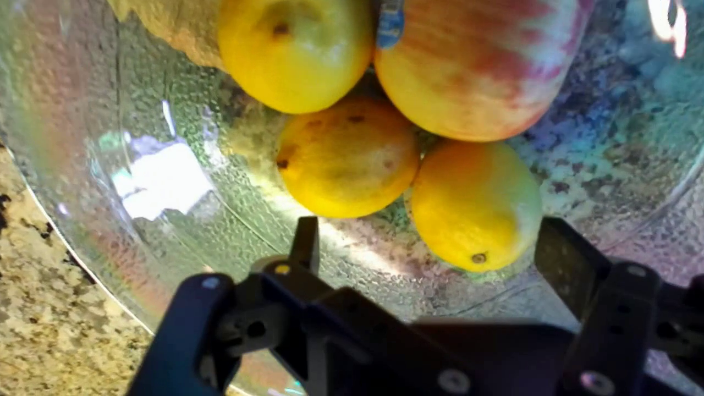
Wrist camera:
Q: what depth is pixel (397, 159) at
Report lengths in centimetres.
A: I'd say 17.2 centimetres.
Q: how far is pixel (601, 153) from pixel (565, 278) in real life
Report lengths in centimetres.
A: Just about 10.8 centimetres.
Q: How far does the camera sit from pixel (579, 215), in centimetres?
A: 23.2 centimetres from the camera.
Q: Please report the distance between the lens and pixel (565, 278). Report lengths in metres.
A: Pixel (565, 278) sits about 0.140 metres away.
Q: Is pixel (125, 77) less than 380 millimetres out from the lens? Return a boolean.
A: true
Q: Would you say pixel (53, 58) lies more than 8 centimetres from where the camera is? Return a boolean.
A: true
